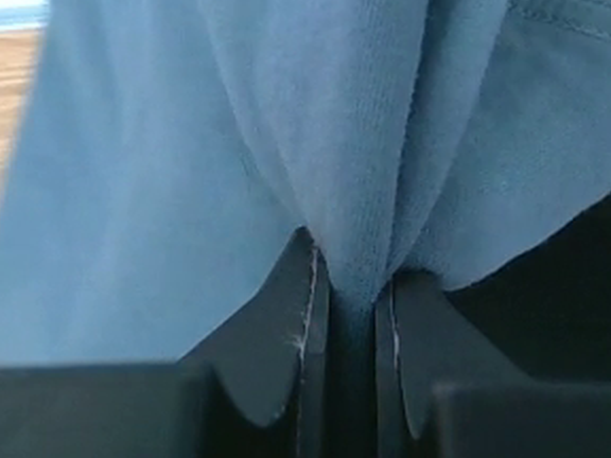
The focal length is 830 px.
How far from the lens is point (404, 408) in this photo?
7.8 cm

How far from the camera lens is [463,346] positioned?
0.302ft

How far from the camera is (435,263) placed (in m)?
0.111

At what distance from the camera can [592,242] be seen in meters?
0.273

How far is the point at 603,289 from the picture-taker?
0.886 ft

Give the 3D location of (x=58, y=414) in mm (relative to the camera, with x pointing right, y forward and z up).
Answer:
(-10, 35, -7)

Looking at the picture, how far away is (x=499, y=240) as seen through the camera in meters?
0.113

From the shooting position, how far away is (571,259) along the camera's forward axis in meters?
0.274

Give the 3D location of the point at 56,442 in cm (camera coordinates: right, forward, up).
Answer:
(-1.0, 3.5, -0.8)

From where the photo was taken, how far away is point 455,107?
0.321 ft

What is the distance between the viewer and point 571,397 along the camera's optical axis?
3.4 centimetres
